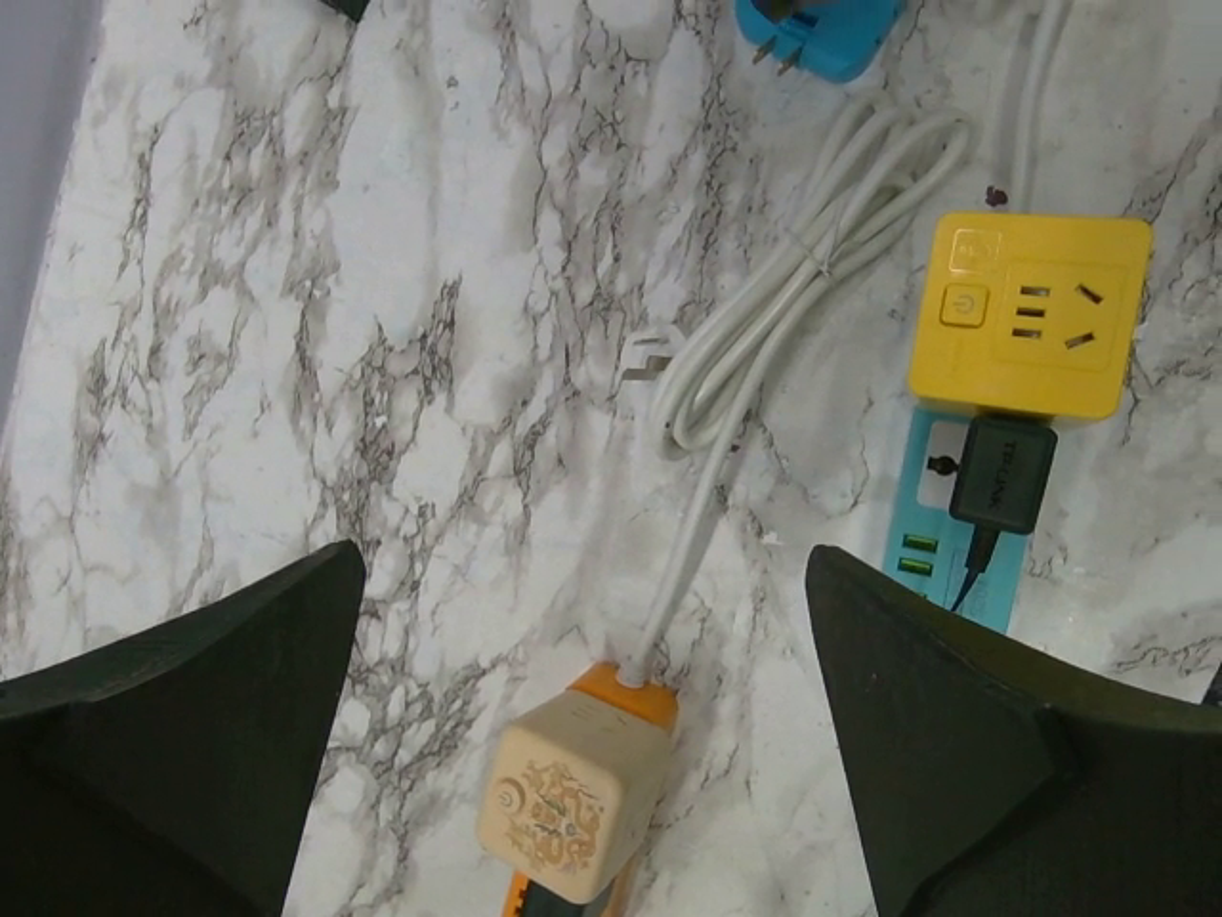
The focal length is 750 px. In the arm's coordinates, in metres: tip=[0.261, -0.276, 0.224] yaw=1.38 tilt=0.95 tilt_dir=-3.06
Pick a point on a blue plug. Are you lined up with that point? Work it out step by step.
Blue plug: pixel (829, 39)
Where the gripper would land if lowered vertically: (764, 518)
Offset right in the image: about 0.034 m
Offset up in the image: about 0.203 m
Image right, in the arm's axes = (cos(yaw), sin(yaw)) = (cos(1.38), sin(1.38)) = (0.190, 0.982)
Image up, in the arm's axes = (-sin(yaw), cos(yaw)) = (-0.982, 0.190)
Move = offset right * image right + offset up * image up = 0.034 * (0.190, 0.982) + 0.203 * (-0.982, 0.190) = (-0.193, 0.072) m
Target = tip + move = (0.261, -0.276) + (-0.193, 0.072) = (0.068, -0.204) m
Distance to move = sqrt((-0.193)^2 + 0.072^2) = 0.206 m
Lined up (within 0.02 m)? 0.206 >= 0.02, so no
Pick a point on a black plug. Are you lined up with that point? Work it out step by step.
Black plug: pixel (1007, 449)
Where the gripper would land if lowered vertically: (764, 518)
Offset right in the image: about 0.092 m
Offset up in the image: about 0.026 m
Image right, in the arm's axes = (cos(yaw), sin(yaw)) = (cos(1.38), sin(1.38)) = (0.190, 0.982)
Image up, in the arm's axes = (-sin(yaw), cos(yaw)) = (-0.982, 0.190)
Move = offset right * image right + offset up * image up = 0.092 * (0.190, 0.982) + 0.026 * (-0.982, 0.190) = (-0.008, 0.095) m
Target = tip + move = (0.261, -0.276) + (-0.008, 0.095) = (0.253, -0.181) m
Distance to move = sqrt((-0.008)^2 + 0.095^2) = 0.095 m
Lined up (within 0.02 m)? 0.095 >= 0.02, so no
